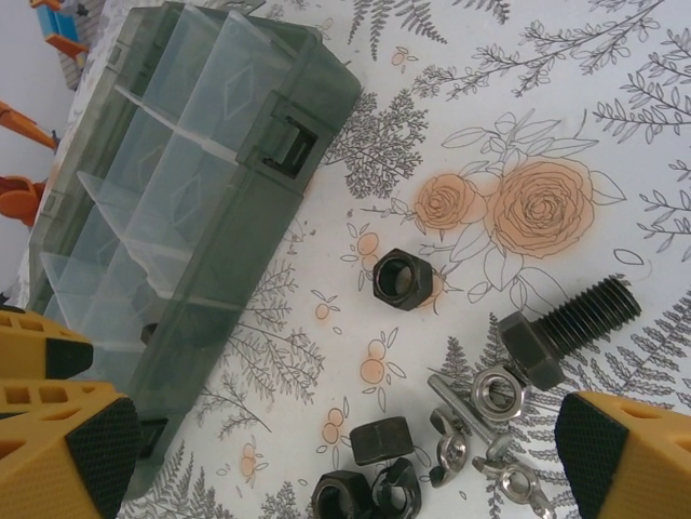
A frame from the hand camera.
Which would the camera see as farther away: the black screw near (567, 324) or the spot at (97, 29)?
It's the spot at (97, 29).
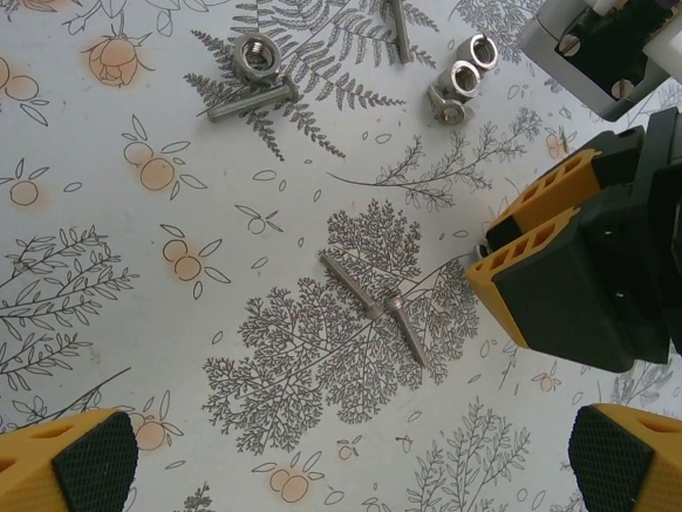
Which would the camera see as farther away: the spot at (546, 493) or the spot at (302, 280)?
It's the spot at (546, 493).
